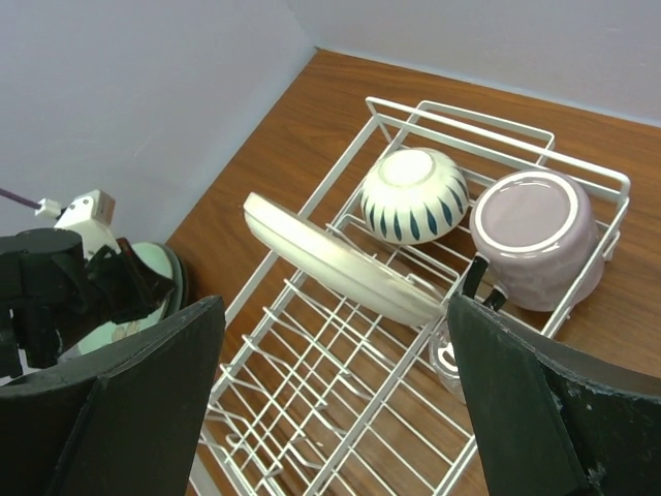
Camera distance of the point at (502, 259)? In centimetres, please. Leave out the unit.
29.2
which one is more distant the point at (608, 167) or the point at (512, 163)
point at (608, 167)
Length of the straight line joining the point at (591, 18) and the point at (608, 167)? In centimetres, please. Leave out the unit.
14.3
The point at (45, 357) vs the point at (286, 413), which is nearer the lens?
point at (45, 357)
